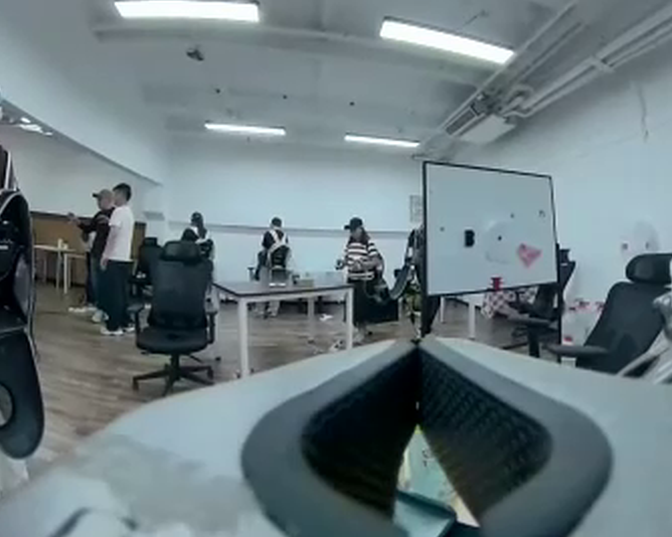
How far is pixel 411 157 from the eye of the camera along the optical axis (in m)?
5.322

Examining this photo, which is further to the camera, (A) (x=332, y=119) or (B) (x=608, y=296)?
(A) (x=332, y=119)

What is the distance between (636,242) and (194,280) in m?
3.710

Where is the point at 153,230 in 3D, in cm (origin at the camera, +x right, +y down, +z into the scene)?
(-326.8, -54.0, 528.7)

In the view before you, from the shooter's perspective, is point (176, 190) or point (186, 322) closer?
point (186, 322)

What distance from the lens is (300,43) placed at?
2727mm

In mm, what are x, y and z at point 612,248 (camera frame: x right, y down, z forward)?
(2655, -38, 2243)

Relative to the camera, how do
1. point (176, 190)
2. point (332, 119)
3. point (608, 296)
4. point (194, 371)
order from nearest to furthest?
point (608, 296), point (194, 371), point (332, 119), point (176, 190)

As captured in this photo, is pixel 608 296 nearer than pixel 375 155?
Yes

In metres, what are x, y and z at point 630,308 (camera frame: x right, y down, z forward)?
(1.388, 0.295, 1.092)

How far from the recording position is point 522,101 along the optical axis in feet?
8.513

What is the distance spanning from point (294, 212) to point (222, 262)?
61.52 inches

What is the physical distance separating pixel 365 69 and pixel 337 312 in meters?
3.542

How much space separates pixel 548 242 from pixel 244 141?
5106 millimetres

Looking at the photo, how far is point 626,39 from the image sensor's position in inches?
46.03

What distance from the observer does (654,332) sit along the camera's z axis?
0.885 metres

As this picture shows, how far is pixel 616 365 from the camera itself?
3.414ft

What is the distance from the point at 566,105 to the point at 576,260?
6.052 feet

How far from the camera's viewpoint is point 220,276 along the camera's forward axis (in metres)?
5.535

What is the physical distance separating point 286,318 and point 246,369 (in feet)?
7.234

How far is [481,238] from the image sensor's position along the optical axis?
1.894 m

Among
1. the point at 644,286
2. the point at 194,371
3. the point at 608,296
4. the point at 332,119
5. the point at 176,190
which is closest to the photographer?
the point at 644,286

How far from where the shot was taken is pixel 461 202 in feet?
6.078
